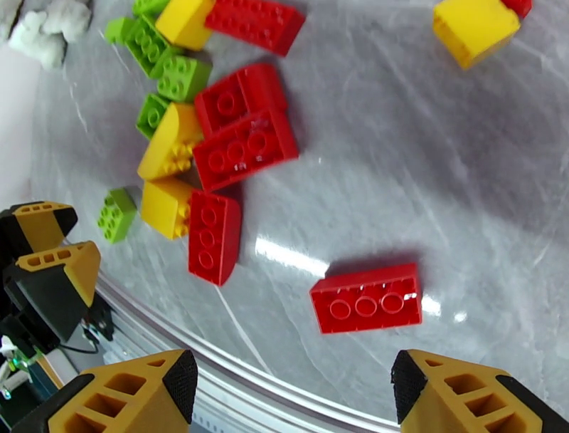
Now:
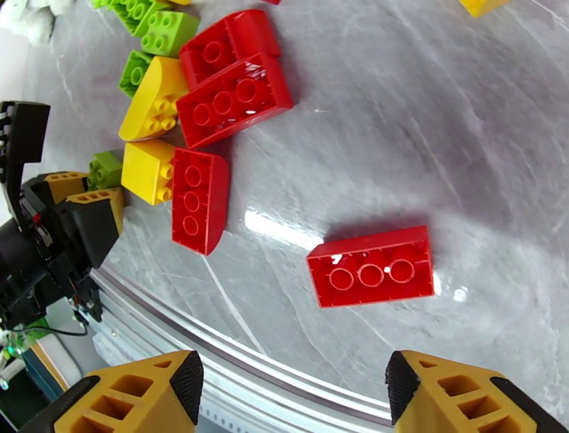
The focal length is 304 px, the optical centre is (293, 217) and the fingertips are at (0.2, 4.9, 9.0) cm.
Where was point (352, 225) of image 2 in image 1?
[350, 263]
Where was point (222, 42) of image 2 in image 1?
[235, 94]
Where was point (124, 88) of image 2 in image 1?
[141, 128]
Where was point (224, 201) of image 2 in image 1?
[236, 238]
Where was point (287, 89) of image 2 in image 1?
[293, 141]
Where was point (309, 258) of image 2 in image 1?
[312, 292]
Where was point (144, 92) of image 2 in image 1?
[162, 137]
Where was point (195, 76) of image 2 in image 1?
[210, 125]
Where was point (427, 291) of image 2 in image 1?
[416, 320]
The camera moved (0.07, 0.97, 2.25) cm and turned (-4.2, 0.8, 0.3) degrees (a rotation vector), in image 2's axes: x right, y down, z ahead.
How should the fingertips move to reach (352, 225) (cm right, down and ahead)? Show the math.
Match in image 1: (350, 263)
Lens distortion: small
Corrected for the turn = (350, 263) rotated by (4.2, -0.8, -0.3) degrees = (345, 240)
Parallax in y = 240 - 225 = 15 px
Pixels from centre = 240 - 217 = 23 px
Depth = (focal length * move down - pixels from centre * move ahead) / parallax = (304 * 0.97 - 23 * 2.25) / 15 = (294.88 - 51.75) / 15 = 243.13 / 15 = 16.2 cm
Right of the camera = (x - centre x) * depth / focal length = (352 - 293) * 16.2 / 304 = 3.1 cm
Down from the camera = (y - centre y) * depth / focal length = (225 - 217) * 16.2 / 304 = 0.4 cm
Offset = (right, down, depth) - fingertips = (3.1, 0.4, 16.2) - (0.2, 4.9, 9.0) = (2.9, -4.5, 7.2) cm
If I closed now, would that point be between the fingertips? no
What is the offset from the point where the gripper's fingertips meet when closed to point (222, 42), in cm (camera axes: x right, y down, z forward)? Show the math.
Match in image 1: (235, 94)
Lens distortion: too large to triangulate
Depth by eye ~ 14.3 cm
Right of the camera ~ -3.9 cm
Down from the camera ~ -9.8 cm
Offset = (right, down, depth) - fingertips = (-3.9, -9.8, 14.3) - (0.2, 4.9, 9.0) = (-4.1, -14.7, 5.3) cm
If I closed now, would that point be between the fingertips? no
